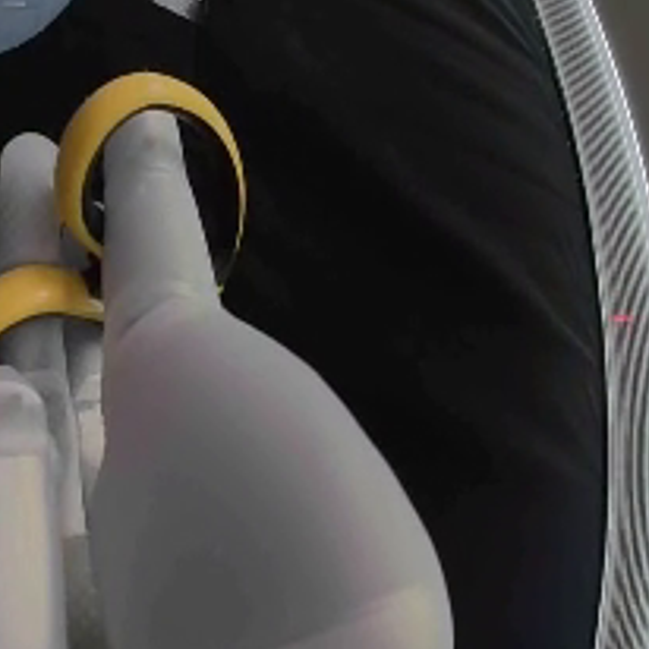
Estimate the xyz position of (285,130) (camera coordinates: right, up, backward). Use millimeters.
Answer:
(-66, 312, -835)

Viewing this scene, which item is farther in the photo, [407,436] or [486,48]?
[486,48]

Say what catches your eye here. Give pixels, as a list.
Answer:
- scissors (121,92)

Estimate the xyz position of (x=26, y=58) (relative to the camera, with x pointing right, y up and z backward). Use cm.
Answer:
(-51.1, 40.9, -58.4)

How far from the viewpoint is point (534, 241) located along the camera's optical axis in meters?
1.187

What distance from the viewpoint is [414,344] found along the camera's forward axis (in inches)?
36.44

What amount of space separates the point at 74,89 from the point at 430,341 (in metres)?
0.824

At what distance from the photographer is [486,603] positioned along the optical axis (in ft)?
3.132

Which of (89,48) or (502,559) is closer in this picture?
(89,48)

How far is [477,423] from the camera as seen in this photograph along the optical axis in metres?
0.992

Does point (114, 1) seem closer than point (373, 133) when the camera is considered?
Yes

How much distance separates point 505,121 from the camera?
1221 mm

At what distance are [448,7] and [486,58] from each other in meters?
0.164

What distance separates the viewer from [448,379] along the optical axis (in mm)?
963

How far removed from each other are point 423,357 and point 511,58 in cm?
93.8

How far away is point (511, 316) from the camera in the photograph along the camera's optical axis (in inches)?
42.96

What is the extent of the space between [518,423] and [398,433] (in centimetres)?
38.8

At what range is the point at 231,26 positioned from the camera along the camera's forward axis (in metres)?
0.809
